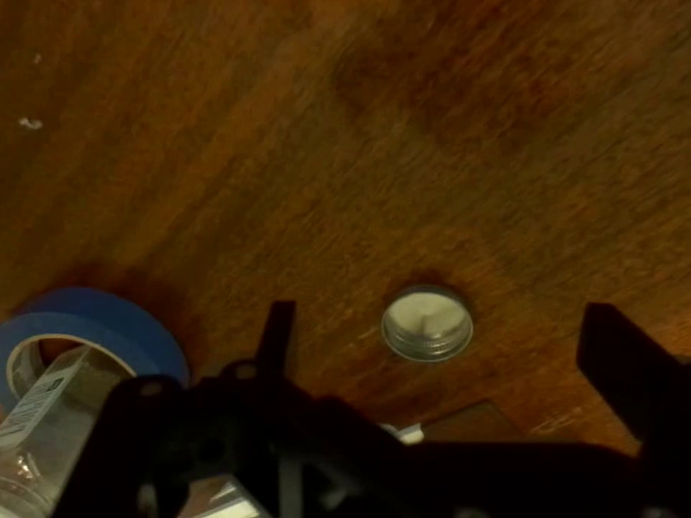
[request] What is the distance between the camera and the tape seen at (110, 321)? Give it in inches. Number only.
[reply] 11
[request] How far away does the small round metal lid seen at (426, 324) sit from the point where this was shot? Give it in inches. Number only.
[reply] 11
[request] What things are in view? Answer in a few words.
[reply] Metal lid, blue tape roll, clear container, black gripper, wooden surface
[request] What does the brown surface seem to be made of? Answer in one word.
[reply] Wood
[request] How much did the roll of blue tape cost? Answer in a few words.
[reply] Can't tell from the photo
